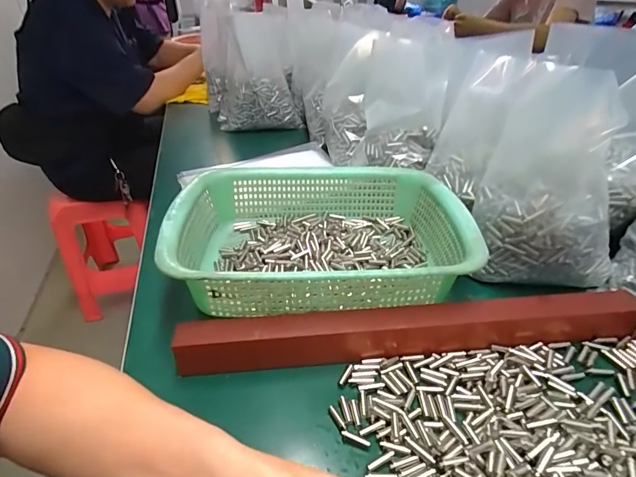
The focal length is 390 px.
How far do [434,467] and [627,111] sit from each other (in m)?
0.416

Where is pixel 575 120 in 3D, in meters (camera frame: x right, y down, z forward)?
(0.279, -0.128, 0.417)

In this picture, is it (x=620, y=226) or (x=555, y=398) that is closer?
(x=555, y=398)

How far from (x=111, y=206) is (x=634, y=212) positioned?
132.1 centimetres

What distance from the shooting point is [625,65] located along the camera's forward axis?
1.362 ft

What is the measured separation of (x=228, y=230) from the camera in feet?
1.611

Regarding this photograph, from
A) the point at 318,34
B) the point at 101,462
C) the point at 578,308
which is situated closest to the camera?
the point at 101,462

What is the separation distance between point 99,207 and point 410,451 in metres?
1.279

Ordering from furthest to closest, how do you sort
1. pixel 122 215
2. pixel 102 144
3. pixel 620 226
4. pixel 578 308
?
pixel 122 215, pixel 102 144, pixel 620 226, pixel 578 308

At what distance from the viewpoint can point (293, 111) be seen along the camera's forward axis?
33.52 inches

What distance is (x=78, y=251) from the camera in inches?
53.02

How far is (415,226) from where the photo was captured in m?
0.492

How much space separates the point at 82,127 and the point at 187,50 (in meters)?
0.432

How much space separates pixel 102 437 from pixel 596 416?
33.6cm

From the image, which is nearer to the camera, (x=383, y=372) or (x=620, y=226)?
(x=383, y=372)

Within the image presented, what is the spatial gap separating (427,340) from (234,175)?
0.985 feet

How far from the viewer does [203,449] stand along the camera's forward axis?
205 millimetres

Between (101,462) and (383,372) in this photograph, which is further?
(383,372)

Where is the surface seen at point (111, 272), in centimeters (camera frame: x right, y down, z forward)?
(-75.1, 12.5, 140.3)

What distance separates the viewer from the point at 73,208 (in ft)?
4.093

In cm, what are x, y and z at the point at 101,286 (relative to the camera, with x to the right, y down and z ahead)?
(-80.2, 17.9, 143.3)

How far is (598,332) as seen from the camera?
343mm

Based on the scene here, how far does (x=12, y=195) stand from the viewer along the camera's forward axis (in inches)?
52.18
